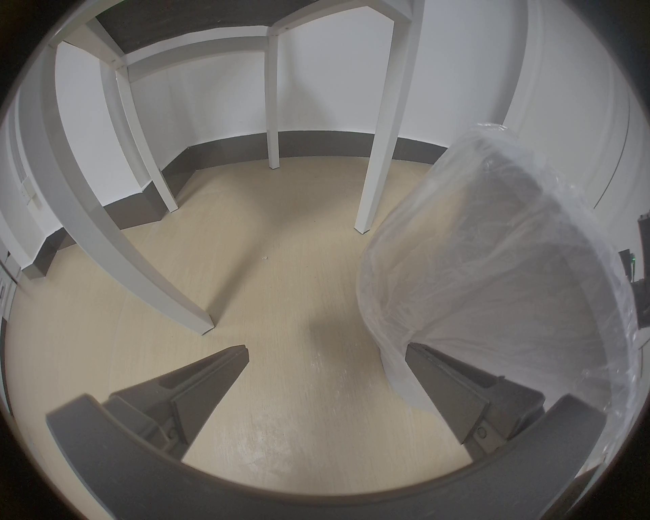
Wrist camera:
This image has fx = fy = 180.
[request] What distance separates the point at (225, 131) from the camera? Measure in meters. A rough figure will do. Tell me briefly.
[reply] Depth: 0.45 m.
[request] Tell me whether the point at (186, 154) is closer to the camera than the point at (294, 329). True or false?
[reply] false
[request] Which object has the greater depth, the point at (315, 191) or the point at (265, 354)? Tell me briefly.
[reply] The point at (315, 191) lies farther out.
